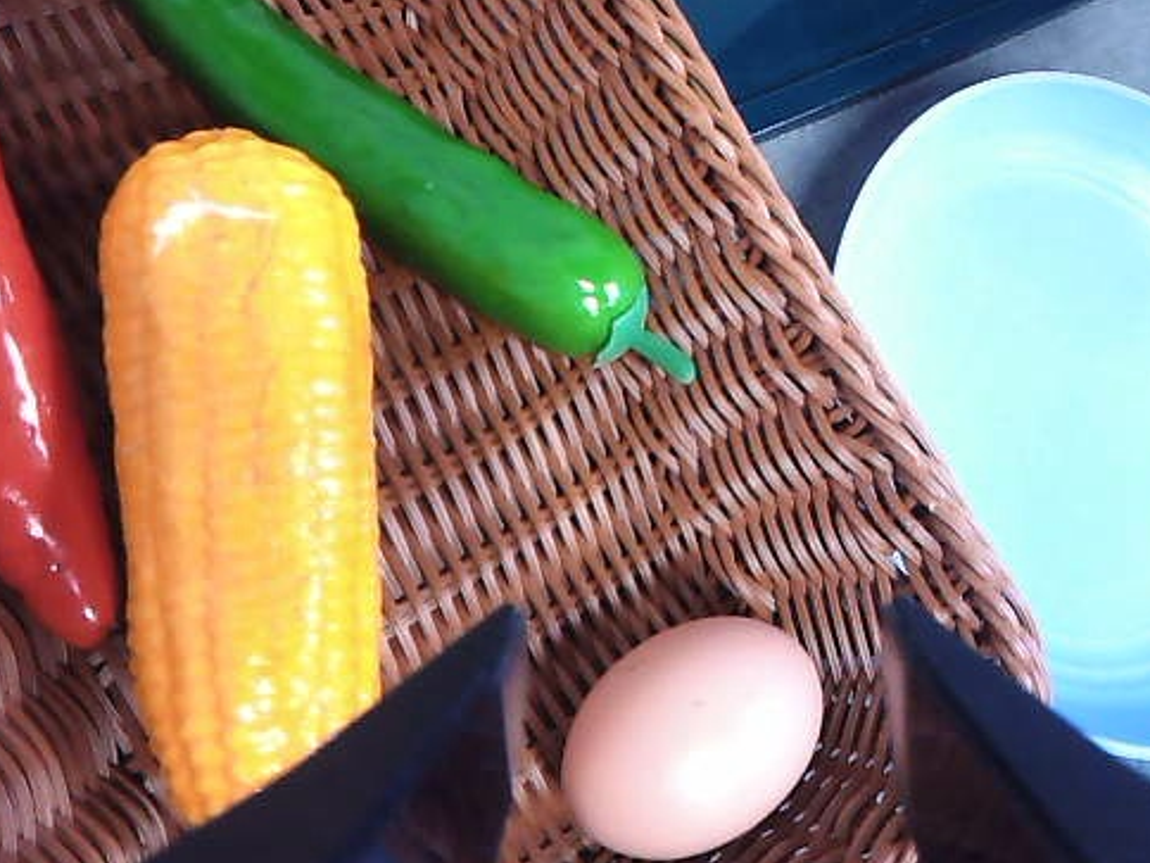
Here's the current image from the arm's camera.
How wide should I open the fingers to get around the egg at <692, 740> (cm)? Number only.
5.8

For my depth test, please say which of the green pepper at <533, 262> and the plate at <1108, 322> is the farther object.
plate

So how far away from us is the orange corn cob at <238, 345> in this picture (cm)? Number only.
19.2

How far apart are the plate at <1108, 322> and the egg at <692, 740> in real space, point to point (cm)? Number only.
20.9

